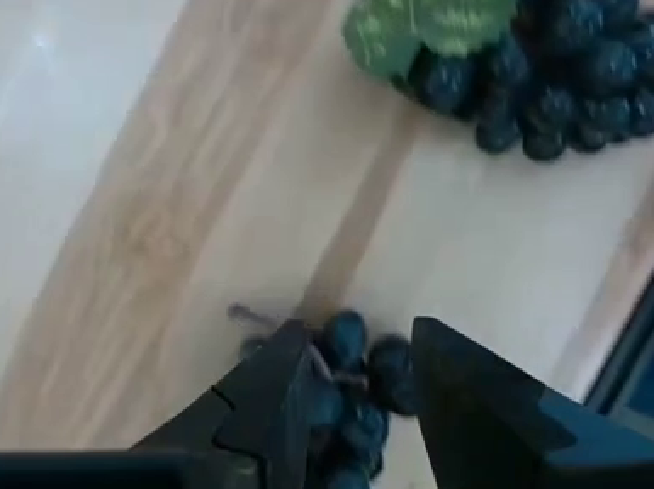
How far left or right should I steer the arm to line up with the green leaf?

right 2.8 cm

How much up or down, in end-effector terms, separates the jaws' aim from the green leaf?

up 6.9 cm

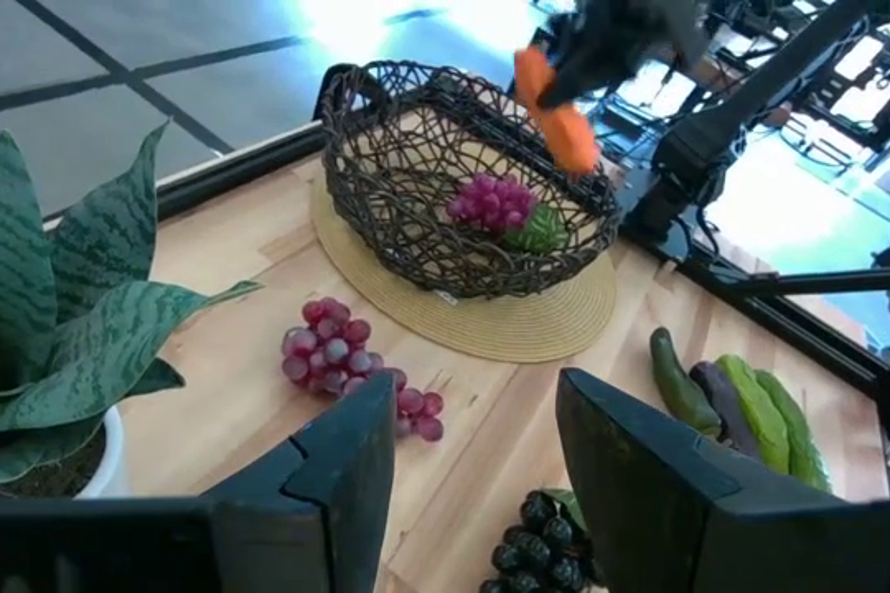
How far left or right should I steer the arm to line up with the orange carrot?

right 10.4 cm

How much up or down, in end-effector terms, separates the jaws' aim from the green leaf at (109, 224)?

up 1.1 cm

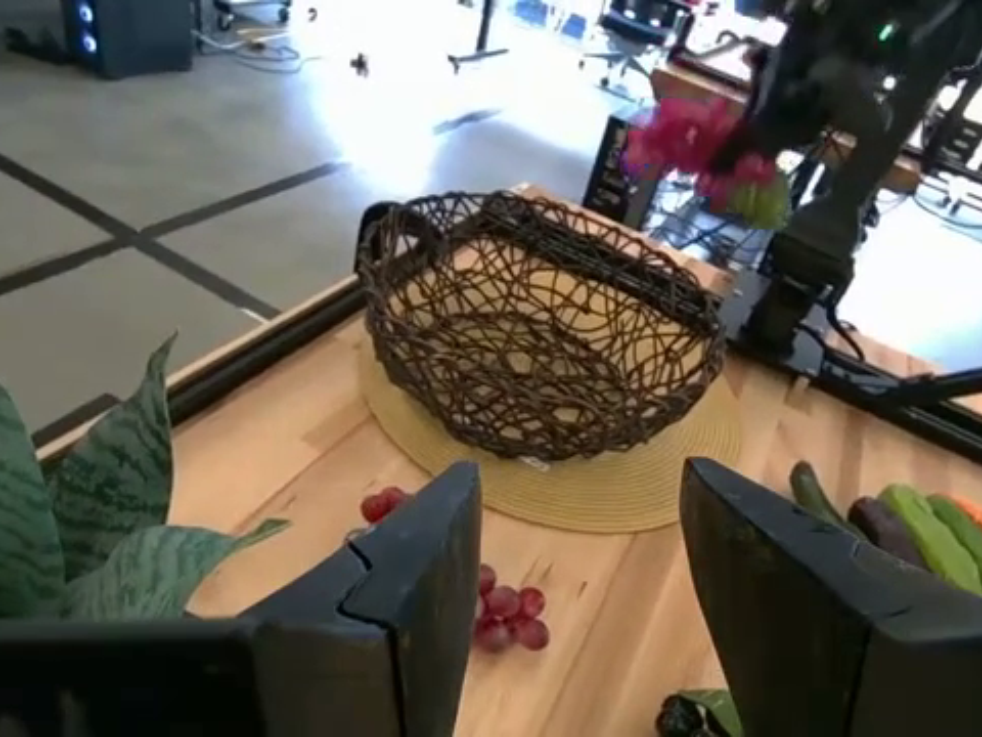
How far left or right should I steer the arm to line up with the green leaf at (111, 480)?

left 15.6 cm

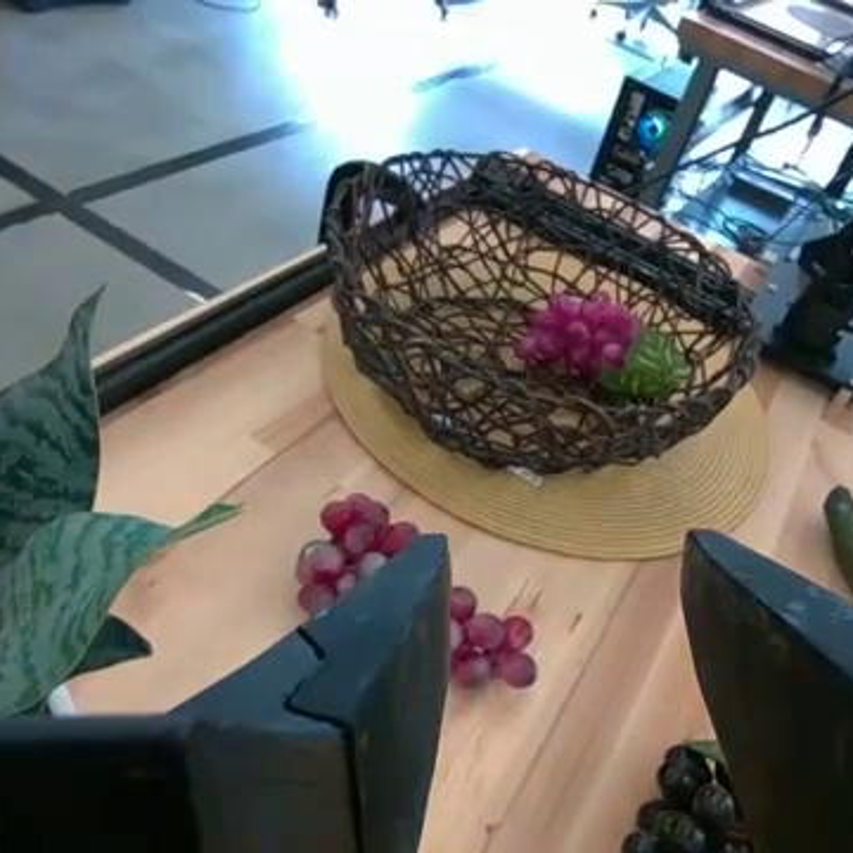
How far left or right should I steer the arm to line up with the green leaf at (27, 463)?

left 14.9 cm

